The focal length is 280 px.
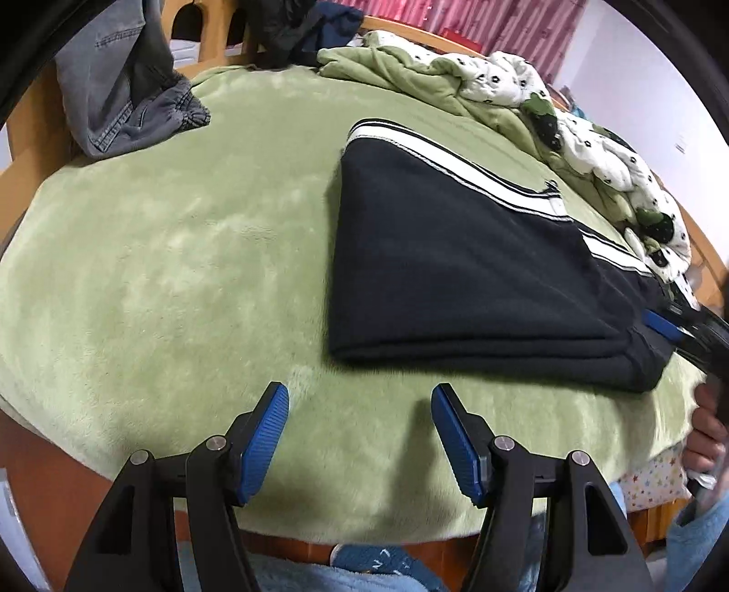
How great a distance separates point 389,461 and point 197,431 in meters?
0.08

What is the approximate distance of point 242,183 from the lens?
188mm

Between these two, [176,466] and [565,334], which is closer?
[176,466]

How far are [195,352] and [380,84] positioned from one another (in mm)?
828

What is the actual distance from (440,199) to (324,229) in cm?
9.3

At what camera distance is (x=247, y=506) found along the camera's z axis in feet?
0.27

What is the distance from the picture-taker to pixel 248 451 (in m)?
0.07

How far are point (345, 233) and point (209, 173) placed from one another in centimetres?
13.8

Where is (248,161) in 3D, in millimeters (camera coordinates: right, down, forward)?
(-101, -140, 211)

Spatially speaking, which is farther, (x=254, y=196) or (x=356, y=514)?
(x=254, y=196)

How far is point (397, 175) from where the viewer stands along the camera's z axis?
0.20 meters

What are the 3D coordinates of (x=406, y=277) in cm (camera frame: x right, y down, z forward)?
(2.4, -2.0, 14.4)

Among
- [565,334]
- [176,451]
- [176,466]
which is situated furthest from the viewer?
[565,334]

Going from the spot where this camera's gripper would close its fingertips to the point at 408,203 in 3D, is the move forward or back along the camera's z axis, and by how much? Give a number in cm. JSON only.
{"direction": "forward", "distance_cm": 4.8}

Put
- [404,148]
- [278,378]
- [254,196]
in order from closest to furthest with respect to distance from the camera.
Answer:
[278,378] → [254,196] → [404,148]

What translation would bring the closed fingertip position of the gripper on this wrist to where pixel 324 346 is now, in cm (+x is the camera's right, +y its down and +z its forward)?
(-1.6, -2.1, 0.0)

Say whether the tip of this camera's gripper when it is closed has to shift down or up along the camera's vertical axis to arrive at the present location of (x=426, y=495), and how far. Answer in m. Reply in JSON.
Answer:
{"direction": "down", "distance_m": 0.044}

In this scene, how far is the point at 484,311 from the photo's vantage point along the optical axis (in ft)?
0.46

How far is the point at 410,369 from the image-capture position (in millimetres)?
137

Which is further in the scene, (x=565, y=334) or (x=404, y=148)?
(x=404, y=148)

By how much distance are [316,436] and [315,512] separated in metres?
0.03

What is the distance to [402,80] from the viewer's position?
56.7cm

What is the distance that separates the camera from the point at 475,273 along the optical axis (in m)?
0.16

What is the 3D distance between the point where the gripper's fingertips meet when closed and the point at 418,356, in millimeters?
33

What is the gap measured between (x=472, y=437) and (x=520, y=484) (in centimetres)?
2.4

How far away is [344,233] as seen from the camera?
0.16 metres

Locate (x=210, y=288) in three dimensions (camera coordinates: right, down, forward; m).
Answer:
(-0.076, -0.015, 0.129)
